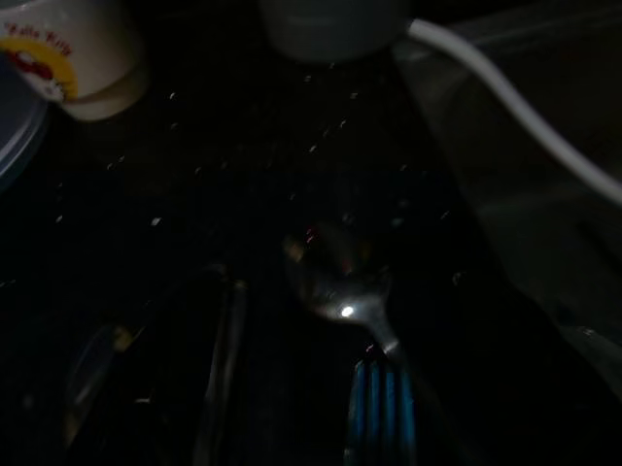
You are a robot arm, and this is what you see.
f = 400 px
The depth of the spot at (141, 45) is 26.7 cm.
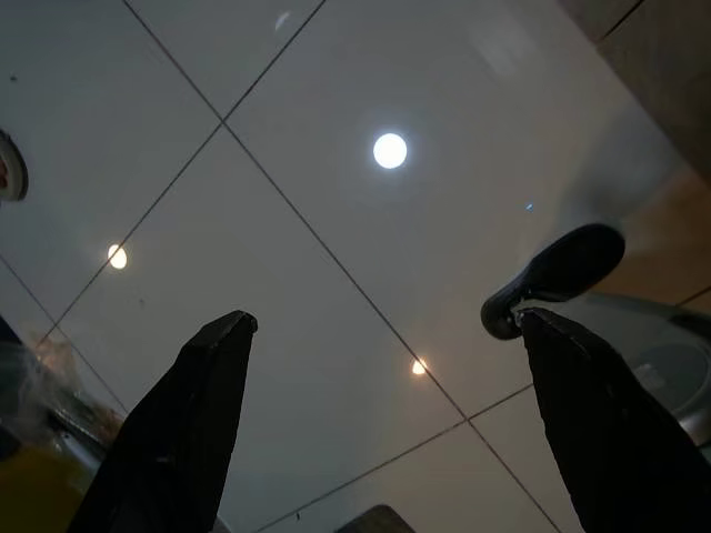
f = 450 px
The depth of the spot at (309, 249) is 72.6 cm.
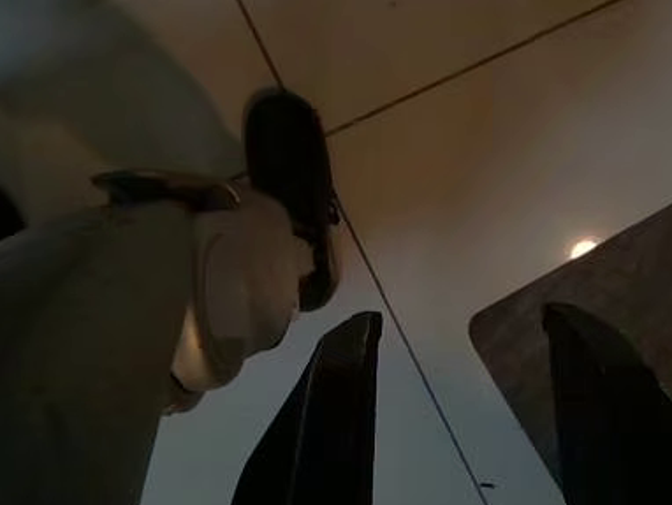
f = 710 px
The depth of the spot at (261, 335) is 30.3 cm.
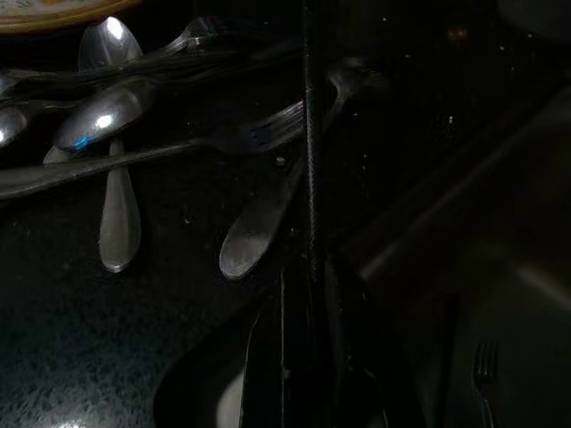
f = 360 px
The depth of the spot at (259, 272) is 15.6 cm.
